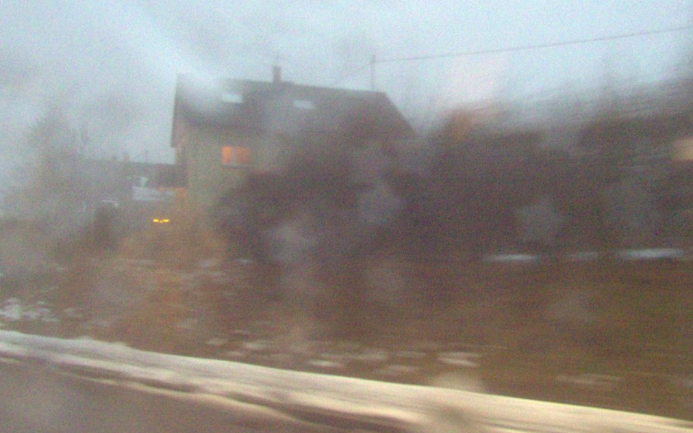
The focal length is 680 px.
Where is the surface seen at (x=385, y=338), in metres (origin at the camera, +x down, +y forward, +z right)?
(1.62, 9.14, 0.52)

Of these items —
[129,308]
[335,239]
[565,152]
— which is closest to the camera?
[565,152]

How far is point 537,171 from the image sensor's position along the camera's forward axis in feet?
28.7

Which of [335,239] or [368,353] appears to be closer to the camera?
[368,353]

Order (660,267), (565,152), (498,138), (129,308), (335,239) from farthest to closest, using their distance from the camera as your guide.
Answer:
(129,308)
(335,239)
(498,138)
(565,152)
(660,267)

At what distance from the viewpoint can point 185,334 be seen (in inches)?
457

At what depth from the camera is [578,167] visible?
8270 mm

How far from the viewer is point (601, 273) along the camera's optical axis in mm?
8298

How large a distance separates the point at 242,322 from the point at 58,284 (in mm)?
7761

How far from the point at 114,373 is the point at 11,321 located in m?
8.71

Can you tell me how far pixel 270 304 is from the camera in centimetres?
1132

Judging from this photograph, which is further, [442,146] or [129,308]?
[129,308]

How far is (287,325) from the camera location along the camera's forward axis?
1051 centimetres

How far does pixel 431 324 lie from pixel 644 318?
2628 millimetres

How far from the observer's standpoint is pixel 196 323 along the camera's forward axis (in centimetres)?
1162

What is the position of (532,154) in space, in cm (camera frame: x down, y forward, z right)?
(-75, 873, 235)

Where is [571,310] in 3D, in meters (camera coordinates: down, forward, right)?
(1.07, 7.94, 2.62)

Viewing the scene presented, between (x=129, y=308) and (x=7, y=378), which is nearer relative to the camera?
(x=7, y=378)

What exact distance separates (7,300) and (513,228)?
14.7 meters

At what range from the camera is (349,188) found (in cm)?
1067

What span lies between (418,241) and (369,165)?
1397mm

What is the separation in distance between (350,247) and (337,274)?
0.50m

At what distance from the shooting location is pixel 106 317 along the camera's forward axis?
12.8m
